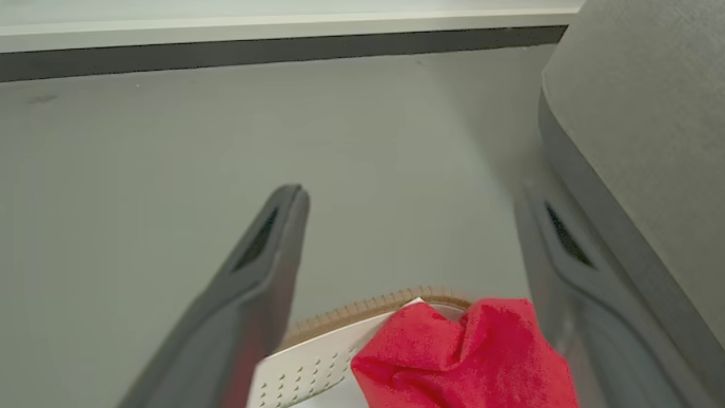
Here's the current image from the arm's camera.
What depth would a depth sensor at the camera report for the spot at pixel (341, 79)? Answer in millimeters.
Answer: 680
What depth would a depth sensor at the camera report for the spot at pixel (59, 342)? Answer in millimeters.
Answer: 430
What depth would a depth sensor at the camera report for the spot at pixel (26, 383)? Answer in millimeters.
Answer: 409
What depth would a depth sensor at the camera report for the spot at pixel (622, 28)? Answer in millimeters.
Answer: 457
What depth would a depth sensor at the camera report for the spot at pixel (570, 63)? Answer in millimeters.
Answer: 523
